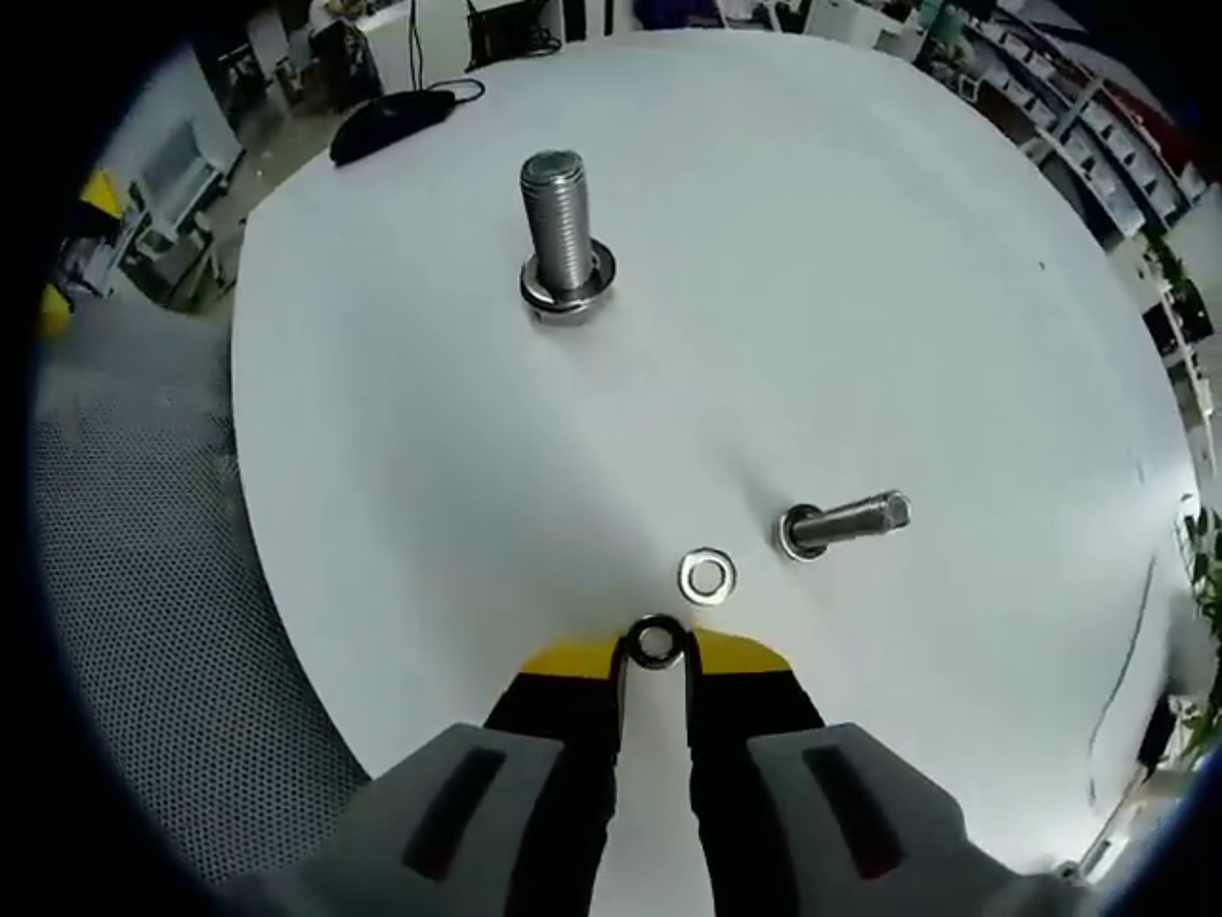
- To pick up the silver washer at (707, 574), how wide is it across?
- It measures about 1.9 centimeters.
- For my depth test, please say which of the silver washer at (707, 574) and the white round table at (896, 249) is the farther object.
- It would be the white round table.
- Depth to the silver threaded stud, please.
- 10.9 centimeters.
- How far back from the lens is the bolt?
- It's 9.4 centimeters away.
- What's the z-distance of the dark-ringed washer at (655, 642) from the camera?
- It's roughly 12.0 centimeters from the lens.
